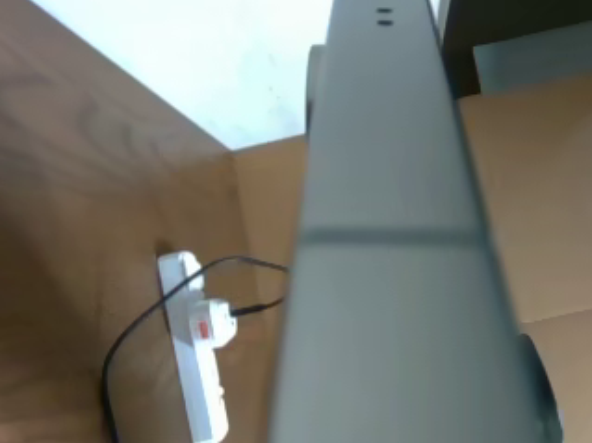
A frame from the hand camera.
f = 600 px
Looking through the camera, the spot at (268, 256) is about 110.8 centimeters away.
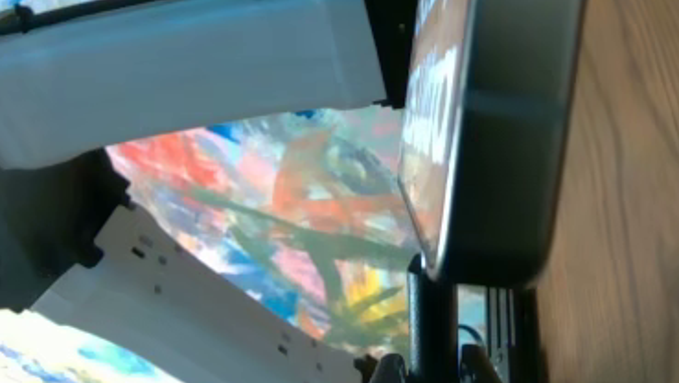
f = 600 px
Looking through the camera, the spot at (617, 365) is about 37.2 centimeters away.
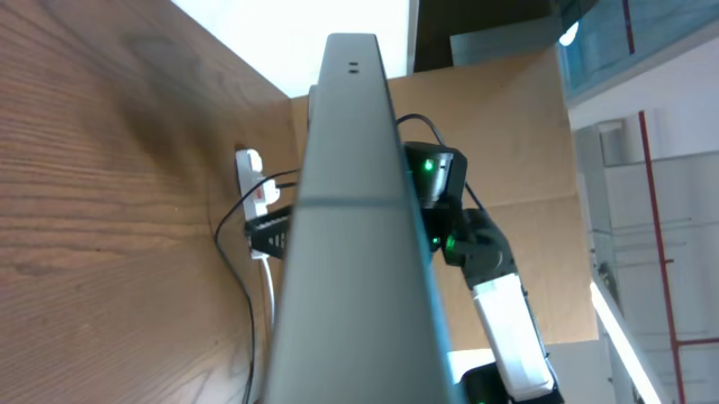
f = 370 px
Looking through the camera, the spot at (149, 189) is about 43.6 centimeters away.
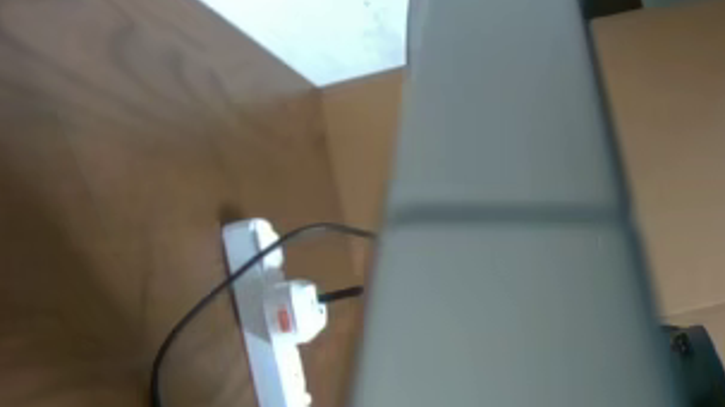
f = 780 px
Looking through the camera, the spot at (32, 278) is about 42.8 centimeters away.
